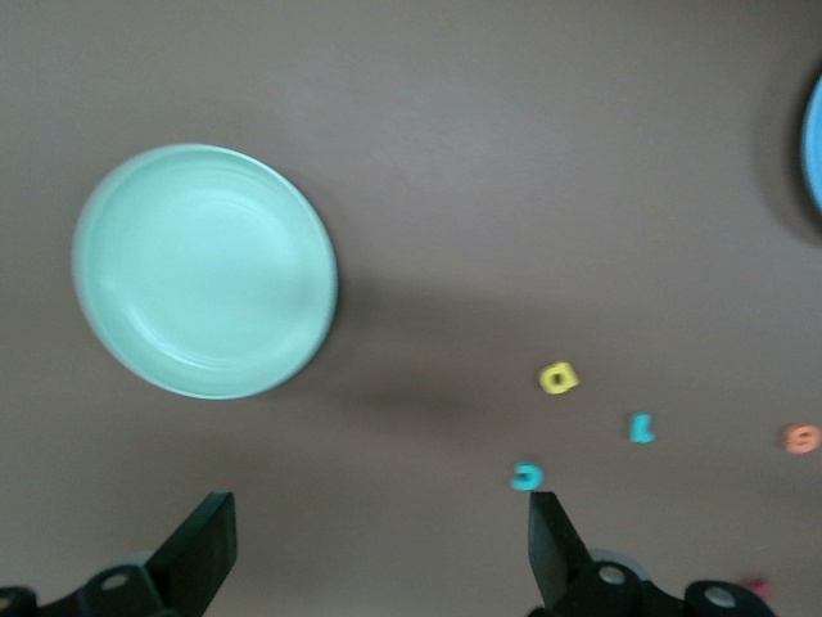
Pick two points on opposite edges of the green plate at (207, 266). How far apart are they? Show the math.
True span ≈ 19.7 cm
Edge pixels: (204, 145), (204, 397)
Span in the image = 397 − 145 = 252 px
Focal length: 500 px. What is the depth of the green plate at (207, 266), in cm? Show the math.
Distance from the camera = focal length × true span / span in the image = 500 × 19.7 / 252 = 39.1 cm
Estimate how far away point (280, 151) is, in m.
0.39
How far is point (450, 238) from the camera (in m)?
0.41
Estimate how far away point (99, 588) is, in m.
0.10
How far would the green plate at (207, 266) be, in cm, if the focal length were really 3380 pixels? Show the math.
Distance from the camera = focal length × true span / span in the image = 3380 × 19.7 / 252 = 264.2 cm
